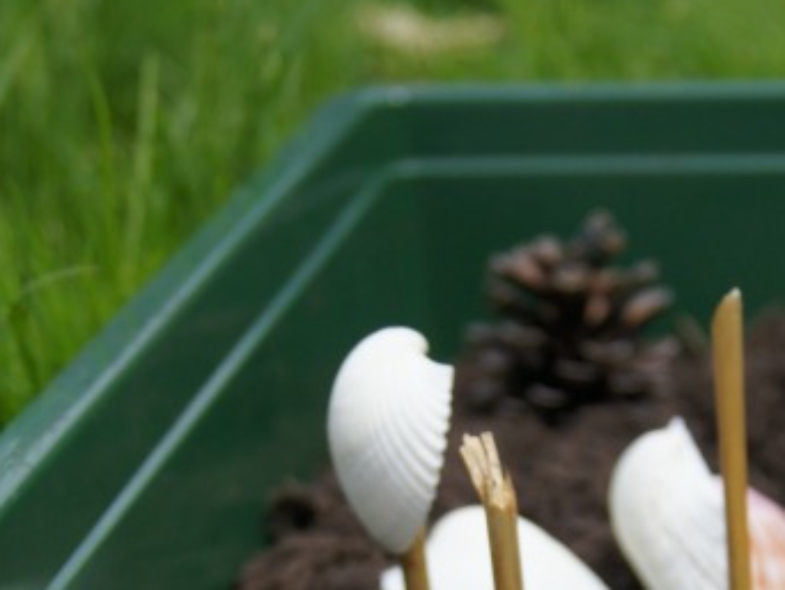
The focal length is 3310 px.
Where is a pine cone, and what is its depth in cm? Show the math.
Location: (568, 324)
Opposite edges: (469, 398), (655, 265)
Span in pixels = √((655 − 469)² + (398 − 265)²) = 229 px
Real span ≈ 5.0 cm
Distance from the camera = focal length × real span ÷ span in pixels = 3310 × 5.0 ÷ 229 = 72.3 cm
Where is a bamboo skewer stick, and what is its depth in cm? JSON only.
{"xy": [737, 556], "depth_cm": 55.5}
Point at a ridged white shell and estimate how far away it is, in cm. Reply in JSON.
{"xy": [545, 586], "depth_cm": 63.1}
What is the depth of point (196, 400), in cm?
61.7
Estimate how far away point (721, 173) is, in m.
0.750
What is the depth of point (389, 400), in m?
0.520
